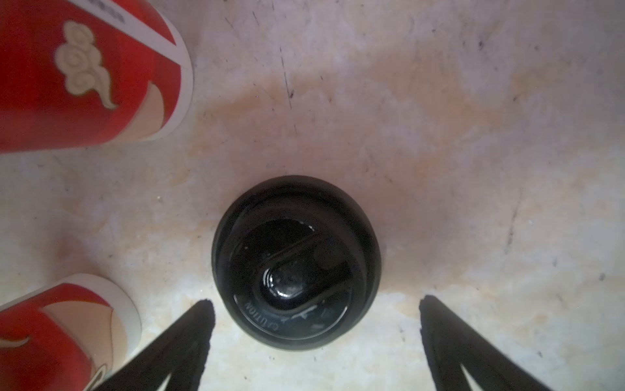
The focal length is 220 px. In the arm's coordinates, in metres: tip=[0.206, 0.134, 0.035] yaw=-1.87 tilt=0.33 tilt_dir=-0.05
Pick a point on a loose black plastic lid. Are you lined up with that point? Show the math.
Loose black plastic lid: at (296, 263)
Where the gripper would land: (318, 300)
Offset right in the image: about -0.012 m
Offset up in the image: about 0.017 m
Image right, in the arm's axes = (cos(yaw), sin(yaw)) = (cos(-1.87), sin(-1.87)) = (-0.295, -0.956)
Image up, in the arm's axes = (-sin(yaw), cos(yaw)) = (0.956, -0.295)
Move = offset right * image right + offset up * image up = -0.012 * (-0.295, -0.956) + 0.017 * (0.956, -0.295) = (0.020, 0.006) m
Target = tip + move = (0.206, 0.134) + (0.020, 0.006) = (0.226, 0.140) m
Distance to move = sqrt(0.020^2 + 0.006^2) = 0.021 m
Lined up (within 0.02 m)? 0.021 >= 0.02, so no
